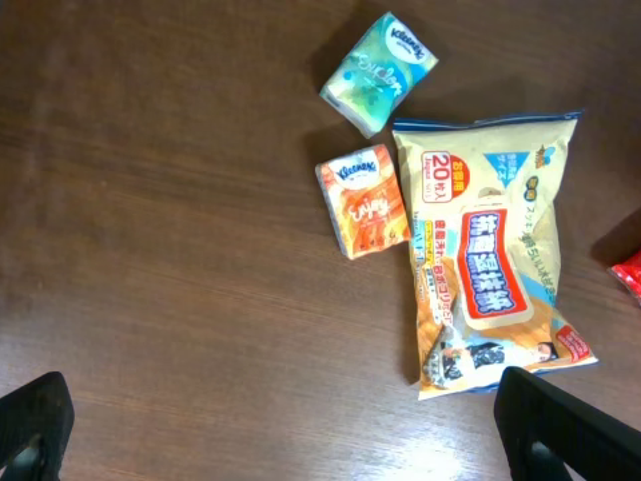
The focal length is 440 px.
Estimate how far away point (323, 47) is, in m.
0.333
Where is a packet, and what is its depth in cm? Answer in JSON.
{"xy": [482, 169], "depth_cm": 31.9}
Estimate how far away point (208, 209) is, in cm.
33.3
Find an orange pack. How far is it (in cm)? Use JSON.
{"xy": [358, 181], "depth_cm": 31.1}
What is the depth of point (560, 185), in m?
0.366
